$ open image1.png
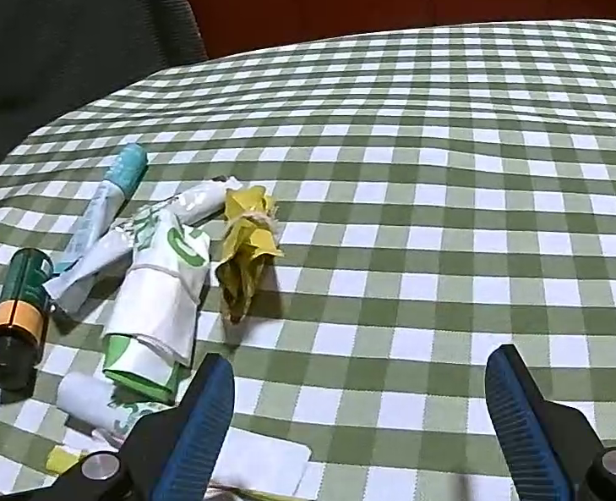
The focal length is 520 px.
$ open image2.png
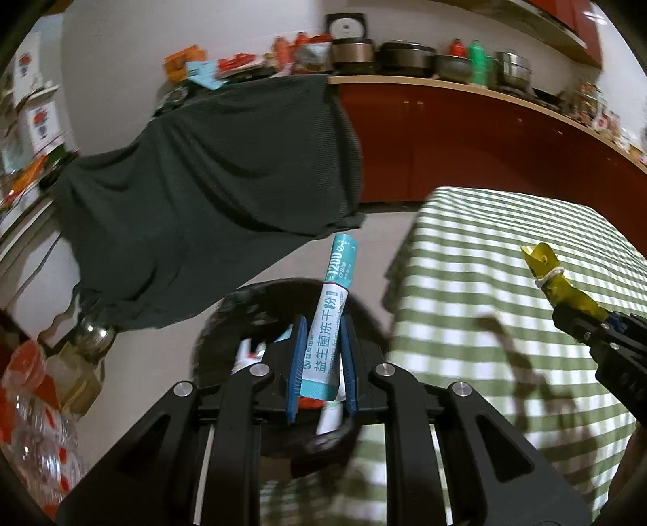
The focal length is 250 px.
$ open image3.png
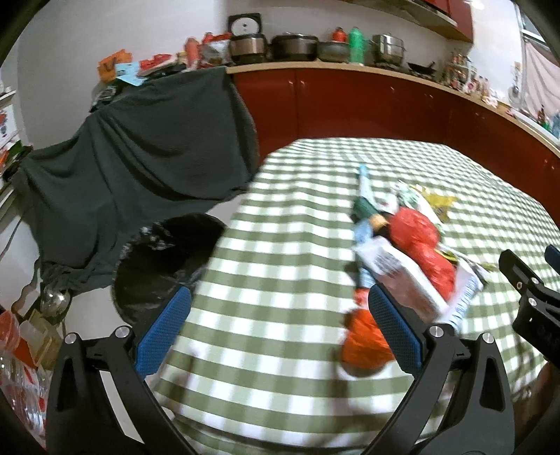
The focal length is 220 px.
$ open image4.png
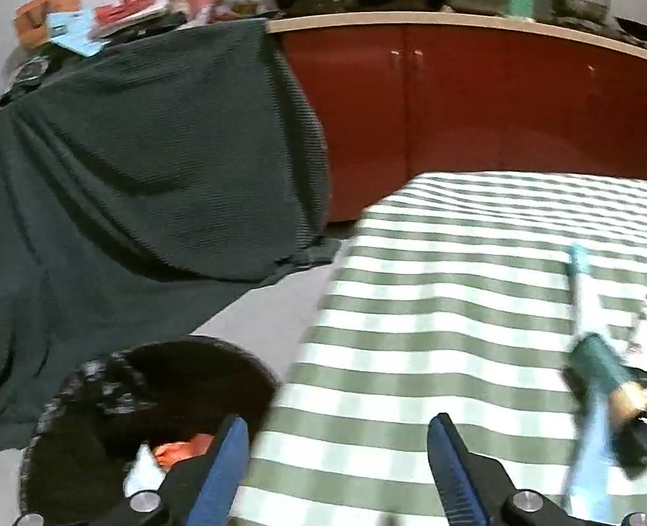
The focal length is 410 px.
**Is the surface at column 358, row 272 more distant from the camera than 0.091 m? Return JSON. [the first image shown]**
{"answer": true}

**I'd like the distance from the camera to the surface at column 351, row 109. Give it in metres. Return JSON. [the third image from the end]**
{"answer_m": 1.015}

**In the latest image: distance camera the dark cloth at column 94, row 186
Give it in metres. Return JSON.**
{"answer_m": 1.165}

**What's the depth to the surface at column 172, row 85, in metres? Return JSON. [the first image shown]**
{"answer_m": 0.456}

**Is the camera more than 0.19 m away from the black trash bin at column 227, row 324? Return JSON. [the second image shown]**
{"answer": true}

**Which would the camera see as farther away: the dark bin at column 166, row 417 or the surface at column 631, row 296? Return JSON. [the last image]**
{"answer": "dark bin at column 166, row 417"}

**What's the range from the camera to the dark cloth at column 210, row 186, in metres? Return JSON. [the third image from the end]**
{"answer_m": 1.185}

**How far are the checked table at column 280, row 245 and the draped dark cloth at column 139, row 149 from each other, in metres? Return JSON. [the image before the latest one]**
{"answer_m": 1.326}

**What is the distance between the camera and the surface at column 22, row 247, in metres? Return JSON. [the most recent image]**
{"answer_m": 1.110}

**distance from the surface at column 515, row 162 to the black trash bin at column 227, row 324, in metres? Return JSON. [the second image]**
{"answer_m": 1.632}

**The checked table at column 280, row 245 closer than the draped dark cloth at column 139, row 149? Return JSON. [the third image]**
{"answer": true}

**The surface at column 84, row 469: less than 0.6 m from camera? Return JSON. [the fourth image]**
{"answer": true}

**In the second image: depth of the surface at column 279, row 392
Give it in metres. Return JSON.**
{"answer_m": 0.070}

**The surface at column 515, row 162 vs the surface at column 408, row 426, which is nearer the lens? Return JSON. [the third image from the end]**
{"answer": "surface at column 408, row 426"}

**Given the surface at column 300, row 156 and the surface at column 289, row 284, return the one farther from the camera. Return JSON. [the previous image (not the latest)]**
{"answer": "surface at column 300, row 156"}

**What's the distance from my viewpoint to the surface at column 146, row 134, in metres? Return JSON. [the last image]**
{"answer_m": 1.137}

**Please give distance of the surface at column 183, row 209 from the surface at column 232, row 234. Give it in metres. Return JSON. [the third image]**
{"answer_m": 1.179}

